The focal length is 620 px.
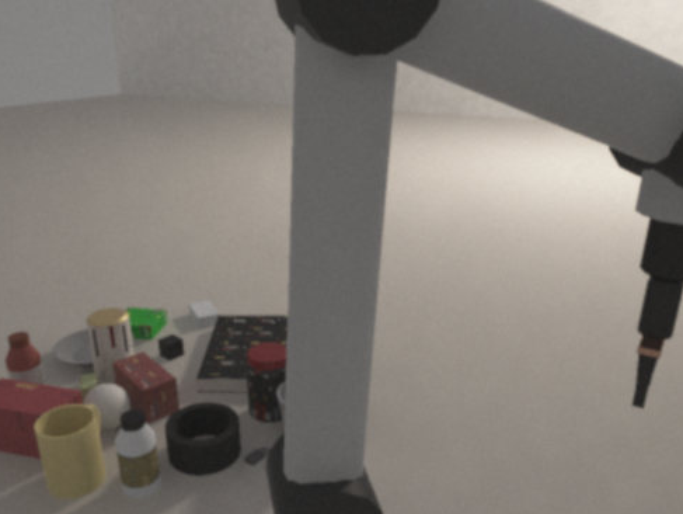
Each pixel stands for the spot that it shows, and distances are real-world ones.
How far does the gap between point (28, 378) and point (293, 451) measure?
1.874 feet

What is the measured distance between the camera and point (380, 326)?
1.23 metres

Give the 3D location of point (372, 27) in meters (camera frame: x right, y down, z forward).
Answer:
(0.019, -0.145, 0.403)

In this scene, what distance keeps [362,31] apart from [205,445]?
57.5 cm

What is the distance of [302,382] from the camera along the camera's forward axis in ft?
1.68

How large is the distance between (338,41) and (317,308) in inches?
7.72

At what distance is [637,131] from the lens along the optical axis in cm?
49.7

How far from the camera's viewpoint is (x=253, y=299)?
134.2 centimetres

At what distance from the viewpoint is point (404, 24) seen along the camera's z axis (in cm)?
40.7

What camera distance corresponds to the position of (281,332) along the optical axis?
113.9cm

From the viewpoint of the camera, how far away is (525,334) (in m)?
1.20

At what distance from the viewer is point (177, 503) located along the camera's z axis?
0.75 meters

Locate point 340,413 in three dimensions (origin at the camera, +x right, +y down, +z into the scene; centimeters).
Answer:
(-0.2, 13.2, 51.4)

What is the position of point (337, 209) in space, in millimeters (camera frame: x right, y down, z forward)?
(-4, -34, 455)

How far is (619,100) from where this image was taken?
1.567ft
